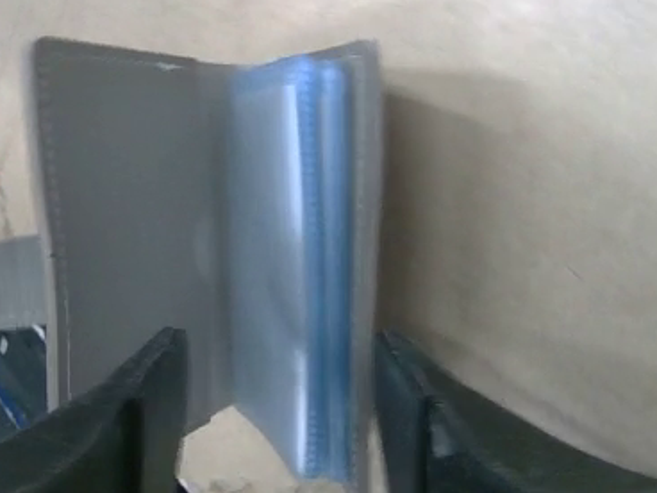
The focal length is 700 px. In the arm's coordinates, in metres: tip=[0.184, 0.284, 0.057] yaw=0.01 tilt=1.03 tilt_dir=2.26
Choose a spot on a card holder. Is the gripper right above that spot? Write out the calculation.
Card holder: pixel (131, 186)
Spot straight below the gripper: (302, 335)
Offset right in the picture ≈ -0.036 m
Offset up in the picture ≈ 0.032 m
Picture right, in the arm's axes = (cos(yaw), sin(yaw)) = (cos(0.01), sin(0.01)) = (1.000, 0.010)
Picture up, in the arm's axes = (-sin(yaw), cos(yaw)) = (-0.010, 1.000)
Move = offset right × picture right + offset up × picture up = -0.036 × (1.000, 0.010) + 0.032 × (-0.010, 1.000) = (-0.036, 0.032) m
Goal = tip + move = (0.184, 0.284) + (-0.036, 0.032) = (0.148, 0.316) m
Distance to move = √((-0.036)² + 0.032²) = 0.048 m
Lined up (within 0.02 m)? 0.048 ≥ 0.02, so no
